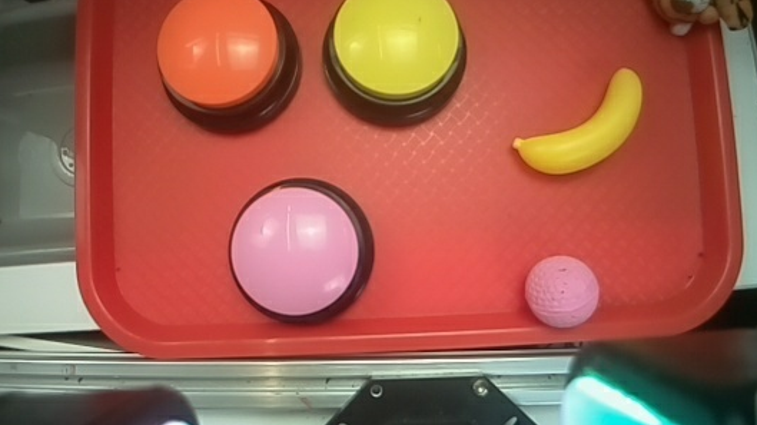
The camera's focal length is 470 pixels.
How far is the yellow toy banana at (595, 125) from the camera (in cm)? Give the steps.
Real span ≈ 8.0 cm
Edges: (532, 168), (643, 93)
Span in pixels = √((643 - 532)² + (168 - 93)²) = 134 px
Depth = focal length · real span / span in pixels = 470 · 8.0 / 134 = 28.1 cm
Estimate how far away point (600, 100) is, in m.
0.29
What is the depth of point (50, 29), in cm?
29.4
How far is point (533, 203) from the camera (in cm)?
29.2
